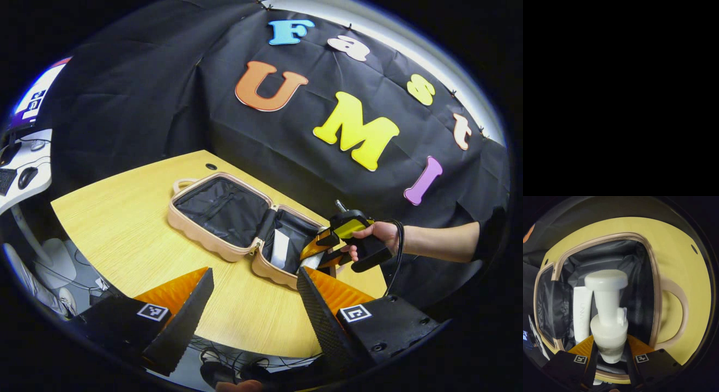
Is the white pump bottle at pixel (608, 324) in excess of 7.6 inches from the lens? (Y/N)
N
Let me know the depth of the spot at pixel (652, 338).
About 4.4 inches
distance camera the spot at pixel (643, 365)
About 2.0 inches
